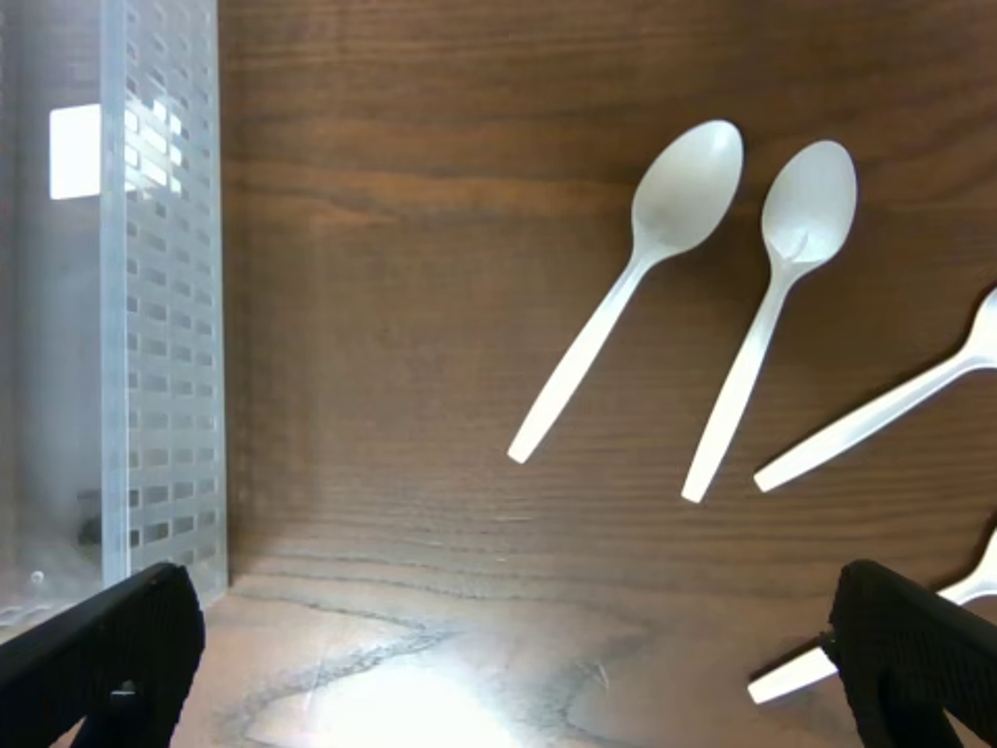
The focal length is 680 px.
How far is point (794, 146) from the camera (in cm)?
29.5
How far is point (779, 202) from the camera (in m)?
0.290
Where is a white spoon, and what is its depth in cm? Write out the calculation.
Location: (690, 179)
Edges: (510, 456), (730, 126)
Apparent size = sqrt((730 - 510)**2 + (456 - 126)**2) = 397 px
True size ~ 16.8 cm
Depth = focal length * true size / apparent size = 680 * 16.8 / 397 = 28.8 cm
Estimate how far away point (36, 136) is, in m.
0.319
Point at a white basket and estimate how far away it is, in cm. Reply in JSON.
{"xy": [36, 464], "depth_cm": 30.4}
